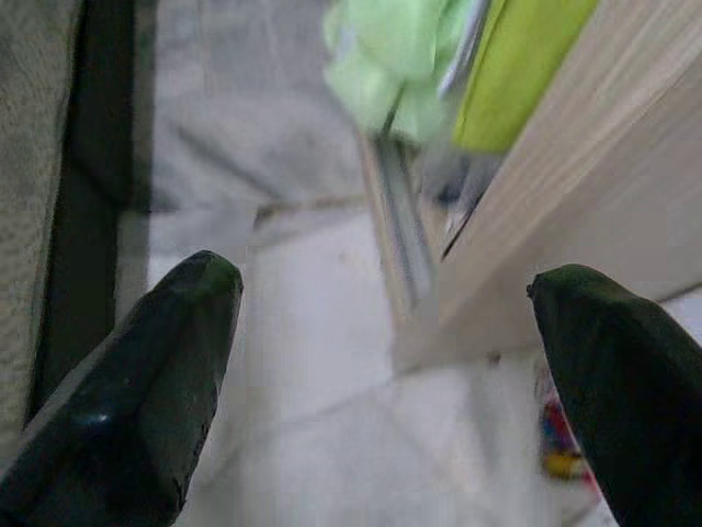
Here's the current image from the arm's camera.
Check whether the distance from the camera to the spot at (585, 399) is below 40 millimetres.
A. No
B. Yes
A.
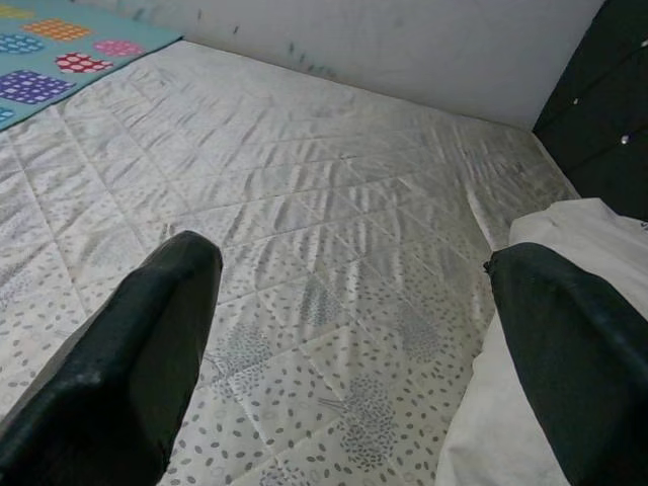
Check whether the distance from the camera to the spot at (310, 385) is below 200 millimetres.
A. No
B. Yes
A.
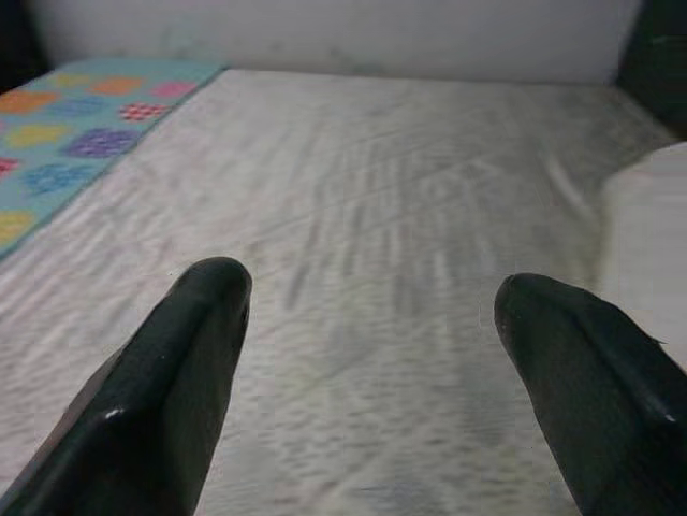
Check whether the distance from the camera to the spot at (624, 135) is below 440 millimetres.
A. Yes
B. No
B.
